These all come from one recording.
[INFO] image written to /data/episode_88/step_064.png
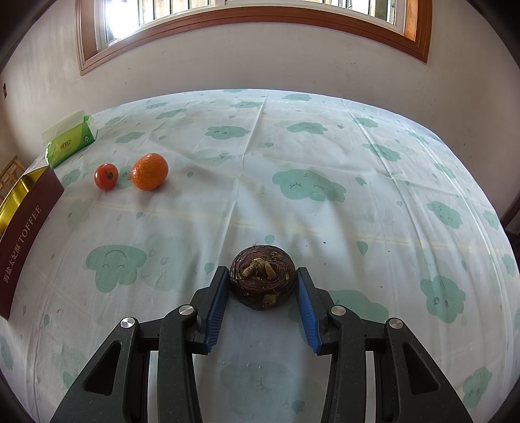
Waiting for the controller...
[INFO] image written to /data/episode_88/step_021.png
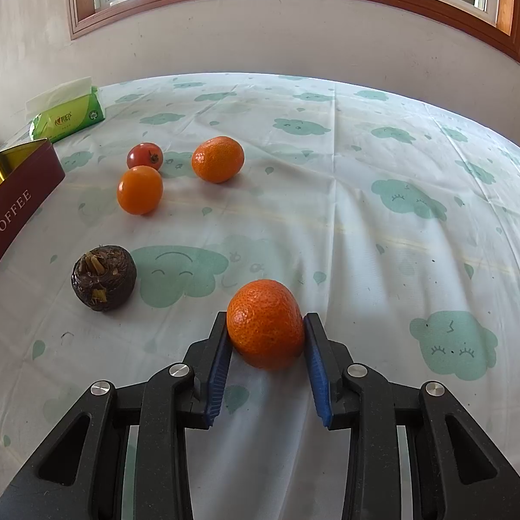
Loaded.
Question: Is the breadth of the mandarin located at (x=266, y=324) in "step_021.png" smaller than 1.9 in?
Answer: yes

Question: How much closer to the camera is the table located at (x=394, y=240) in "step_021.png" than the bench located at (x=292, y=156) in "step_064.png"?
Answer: 2.1 in

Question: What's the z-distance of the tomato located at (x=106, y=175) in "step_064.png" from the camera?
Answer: 6.8 in

